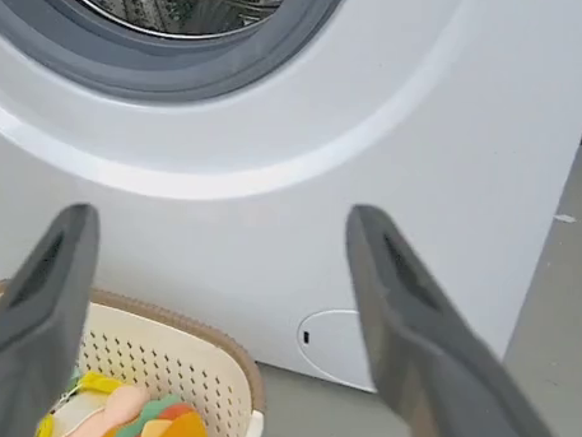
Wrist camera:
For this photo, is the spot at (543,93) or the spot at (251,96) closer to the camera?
spot at (543,93)
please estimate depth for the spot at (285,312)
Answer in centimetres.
56.5
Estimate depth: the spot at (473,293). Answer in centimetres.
48.9
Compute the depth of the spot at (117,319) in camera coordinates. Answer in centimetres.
54.0
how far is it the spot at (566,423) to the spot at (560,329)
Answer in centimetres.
11.6
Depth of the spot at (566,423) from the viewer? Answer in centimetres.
62.8
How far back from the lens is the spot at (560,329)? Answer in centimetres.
71.2
